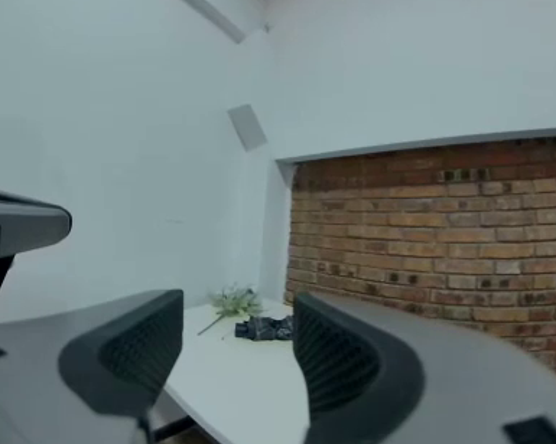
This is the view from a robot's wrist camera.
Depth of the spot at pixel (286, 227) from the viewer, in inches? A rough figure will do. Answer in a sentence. Looking through the camera, the spot at pixel (286, 227) is about 46 inches away.
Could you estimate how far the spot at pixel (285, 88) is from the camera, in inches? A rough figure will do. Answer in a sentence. From the lens, the spot at pixel (285, 88) is about 40 inches away.
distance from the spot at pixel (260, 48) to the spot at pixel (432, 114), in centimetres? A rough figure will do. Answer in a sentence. The distance of the spot at pixel (260, 48) from the spot at pixel (432, 114) is about 88 centimetres.
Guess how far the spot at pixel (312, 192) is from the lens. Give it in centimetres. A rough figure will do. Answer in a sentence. Measured from the camera, the spot at pixel (312, 192) is 110 centimetres away.
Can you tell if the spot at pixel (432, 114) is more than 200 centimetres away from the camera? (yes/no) No
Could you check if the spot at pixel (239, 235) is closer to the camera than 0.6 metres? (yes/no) No
